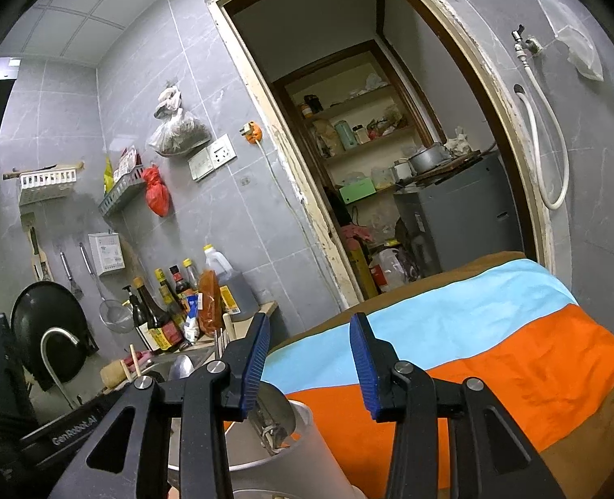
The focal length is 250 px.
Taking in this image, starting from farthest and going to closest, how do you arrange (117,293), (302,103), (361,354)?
(302,103), (117,293), (361,354)

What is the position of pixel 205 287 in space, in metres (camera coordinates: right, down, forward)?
(-0.306, 0.114, 0.706)

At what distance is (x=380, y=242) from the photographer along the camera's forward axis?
5.887 ft

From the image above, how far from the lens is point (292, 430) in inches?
4.85

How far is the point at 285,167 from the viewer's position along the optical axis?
69.8cm

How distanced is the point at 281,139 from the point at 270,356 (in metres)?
0.583

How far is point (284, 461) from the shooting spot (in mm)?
86

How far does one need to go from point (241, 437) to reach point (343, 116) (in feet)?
7.054

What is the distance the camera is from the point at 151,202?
2.372 ft

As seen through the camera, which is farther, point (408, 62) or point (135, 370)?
point (408, 62)

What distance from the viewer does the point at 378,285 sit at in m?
1.627

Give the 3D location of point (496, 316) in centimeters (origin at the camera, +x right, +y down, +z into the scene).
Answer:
(24.7, 8.6, 24.7)

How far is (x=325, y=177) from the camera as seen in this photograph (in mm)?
1859

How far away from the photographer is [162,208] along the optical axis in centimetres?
74.6

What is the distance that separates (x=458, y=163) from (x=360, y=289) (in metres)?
0.774

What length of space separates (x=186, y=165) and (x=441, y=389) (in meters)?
0.893

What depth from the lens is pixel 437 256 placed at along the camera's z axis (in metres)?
1.018

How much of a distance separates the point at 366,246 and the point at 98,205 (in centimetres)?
162.7

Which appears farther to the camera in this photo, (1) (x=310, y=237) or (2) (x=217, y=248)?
(2) (x=217, y=248)

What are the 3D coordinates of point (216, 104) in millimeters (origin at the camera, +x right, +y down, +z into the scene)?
(-295, -478, 682)

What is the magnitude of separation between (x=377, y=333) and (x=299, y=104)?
80.45 inches

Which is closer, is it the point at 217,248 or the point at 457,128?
the point at 217,248

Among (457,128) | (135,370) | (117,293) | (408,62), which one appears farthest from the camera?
(408,62)
